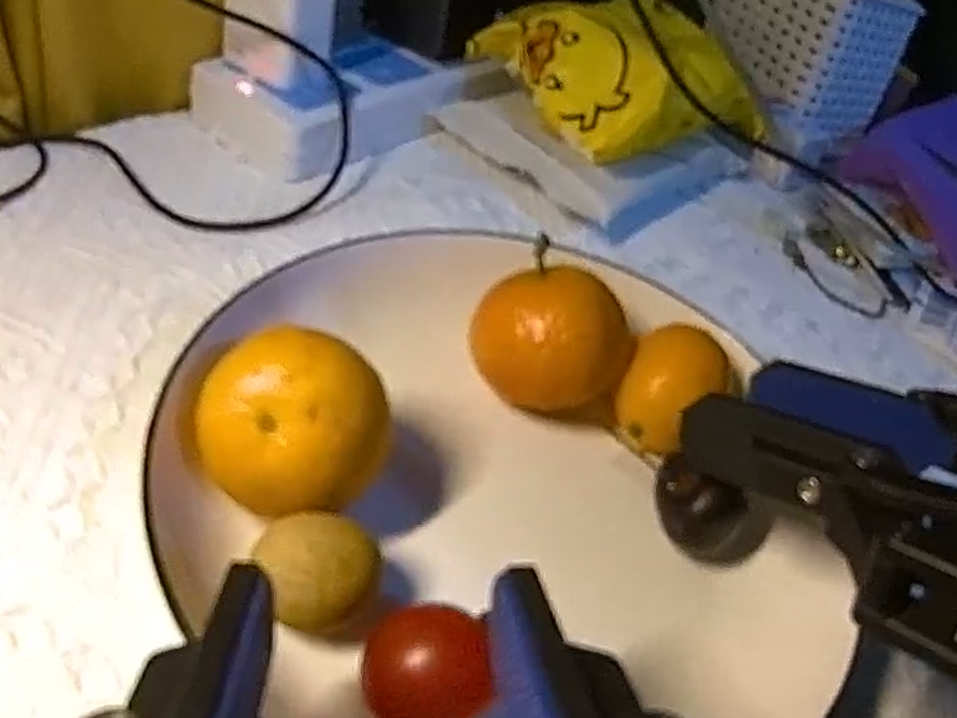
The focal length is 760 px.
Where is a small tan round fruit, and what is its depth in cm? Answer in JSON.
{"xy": [316, 587], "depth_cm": 14.6}
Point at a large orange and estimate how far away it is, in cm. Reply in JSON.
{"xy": [291, 419], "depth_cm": 15.4}
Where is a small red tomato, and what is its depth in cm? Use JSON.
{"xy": [428, 667], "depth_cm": 13.0}
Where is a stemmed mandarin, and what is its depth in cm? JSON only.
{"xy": [549, 339], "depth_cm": 19.0}
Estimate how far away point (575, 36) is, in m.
0.280
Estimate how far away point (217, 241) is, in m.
0.258
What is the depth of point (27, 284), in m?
0.230
